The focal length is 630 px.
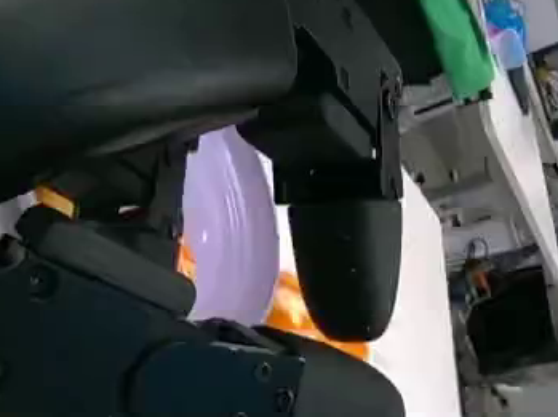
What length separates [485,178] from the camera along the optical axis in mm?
1437

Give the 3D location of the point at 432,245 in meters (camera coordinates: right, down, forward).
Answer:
(0.213, 0.052, 0.866)

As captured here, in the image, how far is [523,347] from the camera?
2485mm

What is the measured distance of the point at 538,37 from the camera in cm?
224.6

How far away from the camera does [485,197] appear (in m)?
1.456

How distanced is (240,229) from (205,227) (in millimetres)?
31

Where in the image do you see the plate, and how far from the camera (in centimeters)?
(227, 218), 42.3 centimeters

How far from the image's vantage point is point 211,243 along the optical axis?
0.403 metres

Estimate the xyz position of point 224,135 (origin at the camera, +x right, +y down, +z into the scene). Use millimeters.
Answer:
(-36, -49, 433)

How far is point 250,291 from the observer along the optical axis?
0.400 metres

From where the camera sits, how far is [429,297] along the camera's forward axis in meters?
0.785

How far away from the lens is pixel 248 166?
43.6 centimetres

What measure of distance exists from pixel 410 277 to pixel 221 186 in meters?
0.386
